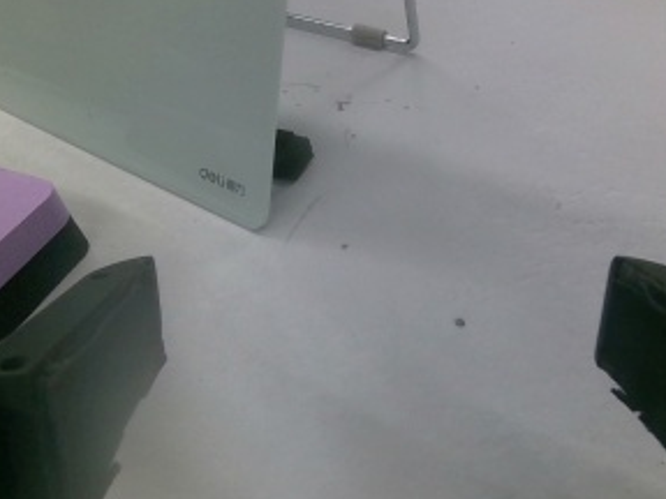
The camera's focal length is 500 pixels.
[request] Which sits in front relative to the camera, pixel (502, 393) or the whiteboard at (123, 72)? Answer in JSON.
[reply] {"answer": "pixel (502, 393)"}
[request] Find the difference in distance from the camera, pixel (56, 252) versus pixel (373, 421). Give it in inches. Answer in JSON.
[reply] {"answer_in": 1.4}
[request] What is the depth value of pixel (475, 363) (inches)? Answer in JSON.
[reply] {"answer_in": 5.3}
[request] The whiteboard at (123, 72) to pixel (299, 451), how far (inches)? Answer in JSON.
[reply] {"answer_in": 5.9}
[request] Q: distance between pixel (56, 252) and pixel (359, 102) (inches)? Answer in JSON.
[reply] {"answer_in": 5.5}
